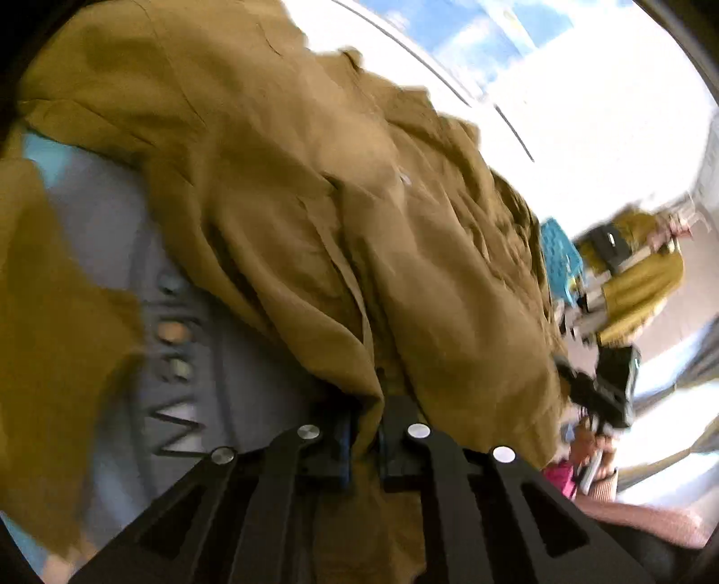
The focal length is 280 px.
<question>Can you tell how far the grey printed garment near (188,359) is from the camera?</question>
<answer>Estimated at 0.089 metres.</answer>
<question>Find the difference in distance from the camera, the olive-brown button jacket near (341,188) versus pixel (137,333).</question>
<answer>The gap is 0.052 metres.</answer>
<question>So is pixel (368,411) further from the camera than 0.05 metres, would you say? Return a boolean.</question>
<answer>True</answer>
